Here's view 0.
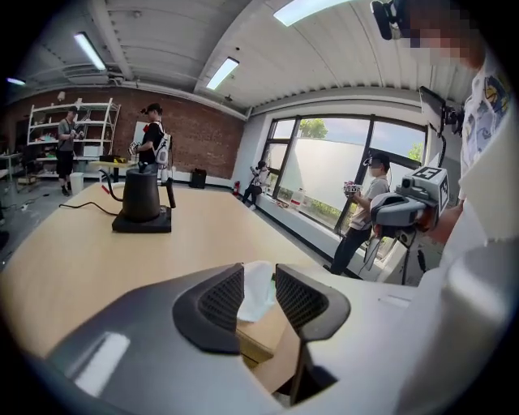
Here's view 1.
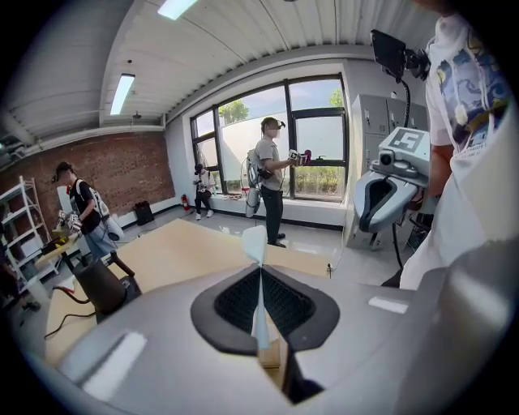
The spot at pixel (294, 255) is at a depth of 0.44 metres.
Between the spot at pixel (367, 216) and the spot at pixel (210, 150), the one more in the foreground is the spot at pixel (367, 216).
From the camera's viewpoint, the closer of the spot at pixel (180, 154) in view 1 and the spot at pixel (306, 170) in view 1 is the spot at pixel (306, 170) in view 1.
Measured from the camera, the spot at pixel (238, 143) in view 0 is 3.99 metres away.
